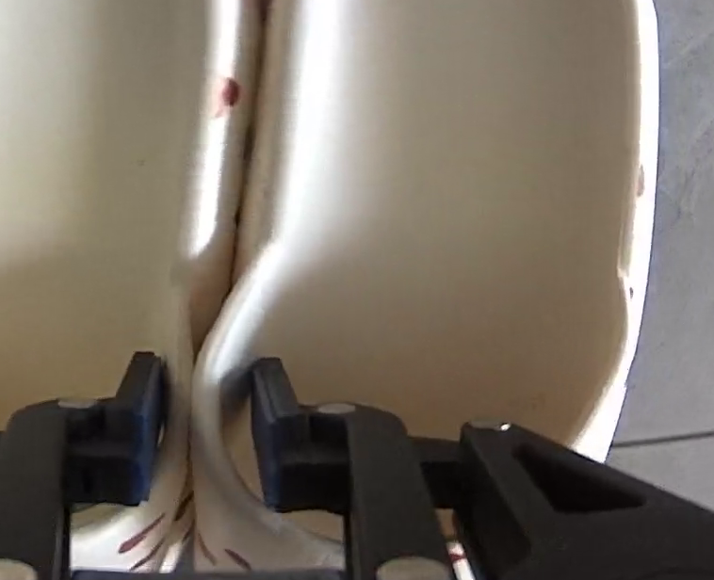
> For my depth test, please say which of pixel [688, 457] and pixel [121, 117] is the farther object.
Pixel [688, 457].
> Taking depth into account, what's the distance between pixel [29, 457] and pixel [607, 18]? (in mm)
About 134mm.
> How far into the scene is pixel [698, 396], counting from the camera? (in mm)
About 242mm.
